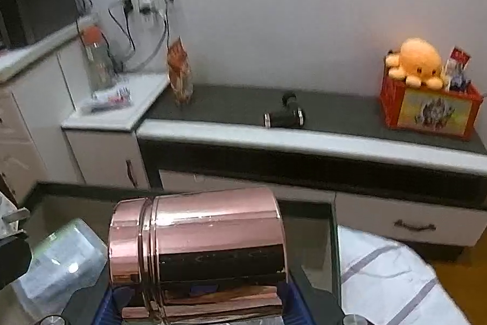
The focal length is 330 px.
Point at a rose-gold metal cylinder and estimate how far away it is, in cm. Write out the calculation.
Position in the image: (202, 256)
Opposite edges: (109, 266), (285, 250)
Apparent size = √((285 − 109)² + (266 − 250)²) = 177 px
Physical size ≈ 5.3 cm
Depth = focal length × physical size / apparent size = 330 × 5.3 / 177 = 9.9 cm
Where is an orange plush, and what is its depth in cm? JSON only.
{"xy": [415, 64], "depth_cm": 78.7}
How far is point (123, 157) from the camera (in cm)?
111.9
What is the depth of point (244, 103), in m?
1.11
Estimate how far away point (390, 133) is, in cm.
90.6
